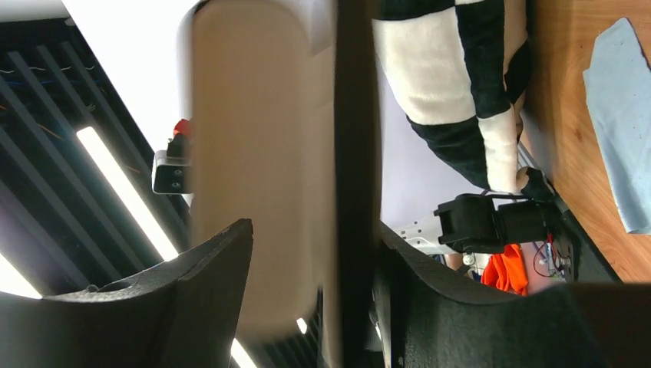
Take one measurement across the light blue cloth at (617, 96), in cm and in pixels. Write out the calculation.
Physical size ≈ 13.8 cm
Opposite edges: (617, 21), (617, 207)
Size in pixels = 207 - 21 = 186 px
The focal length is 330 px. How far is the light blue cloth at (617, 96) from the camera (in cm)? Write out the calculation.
Distance = focal length · physical size / size in pixels = 330 · 13.8 / 186 = 24.5 cm
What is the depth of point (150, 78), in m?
0.878
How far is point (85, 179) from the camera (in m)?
1.900
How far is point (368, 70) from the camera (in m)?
0.080
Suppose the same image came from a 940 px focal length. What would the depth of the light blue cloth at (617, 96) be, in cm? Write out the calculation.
Distance = focal length · physical size / size in pixels = 940 · 13.8 / 186 = 69.7 cm
